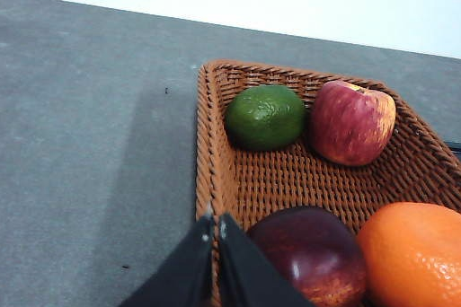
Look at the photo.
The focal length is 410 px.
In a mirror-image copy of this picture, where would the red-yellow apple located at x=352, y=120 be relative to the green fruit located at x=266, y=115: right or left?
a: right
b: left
b
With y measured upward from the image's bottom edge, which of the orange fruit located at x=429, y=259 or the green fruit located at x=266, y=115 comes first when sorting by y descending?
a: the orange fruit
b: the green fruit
b
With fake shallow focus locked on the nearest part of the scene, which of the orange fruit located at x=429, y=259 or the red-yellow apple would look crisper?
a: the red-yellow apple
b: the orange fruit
b
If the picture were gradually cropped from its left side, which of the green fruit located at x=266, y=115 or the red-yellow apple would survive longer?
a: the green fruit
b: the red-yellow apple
b
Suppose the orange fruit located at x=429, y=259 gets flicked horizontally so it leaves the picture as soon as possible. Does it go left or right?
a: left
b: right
b
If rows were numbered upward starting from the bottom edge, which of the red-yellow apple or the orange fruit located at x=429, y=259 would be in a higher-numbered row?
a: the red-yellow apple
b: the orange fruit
a
